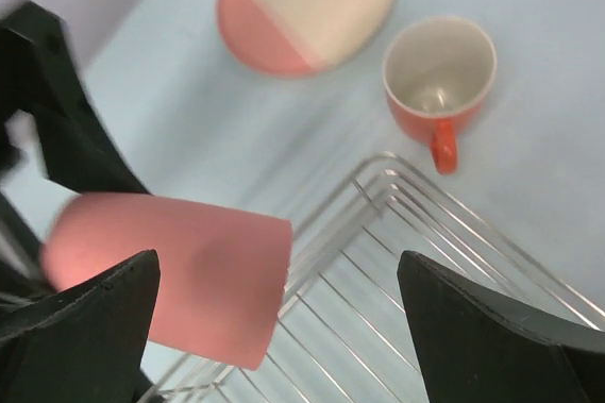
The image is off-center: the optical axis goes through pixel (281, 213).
**In cm, how far is the mug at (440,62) from the fingertips along x, y and z, given camera axes x right, y down, z forward? Positive values mean it lies in that axis's positive direction from the fingertips.**
(13.9, -14.8, 20.8)

**Please determine the vector pointing from the gripper's fingertips to the pink cup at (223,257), with components in cm along the camera axes (x right, y down, z forward).**
(-2.4, 0.3, 3.4)

